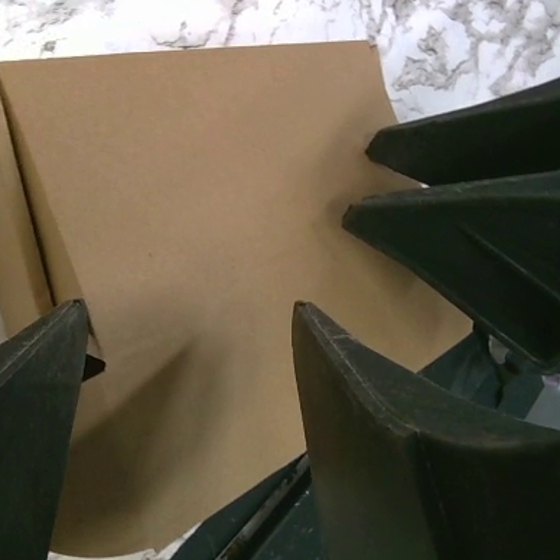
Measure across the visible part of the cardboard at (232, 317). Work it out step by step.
True span ≈ 13.9 cm
Endpoints: (167, 52), (270, 471)
Span in the image = sqrt((270 - 167)^2 + (471 - 52)^2) = 431 px
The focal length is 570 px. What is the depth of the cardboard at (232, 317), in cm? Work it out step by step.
Depth = focal length * true span / span in the image = 570 * 13.9 / 431 = 18.4 cm
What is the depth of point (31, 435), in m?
0.10
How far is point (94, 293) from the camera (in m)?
0.15
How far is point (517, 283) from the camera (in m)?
0.18
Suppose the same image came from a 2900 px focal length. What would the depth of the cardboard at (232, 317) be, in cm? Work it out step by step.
Depth = focal length * true span / span in the image = 2900 * 13.9 / 431 = 93.5 cm
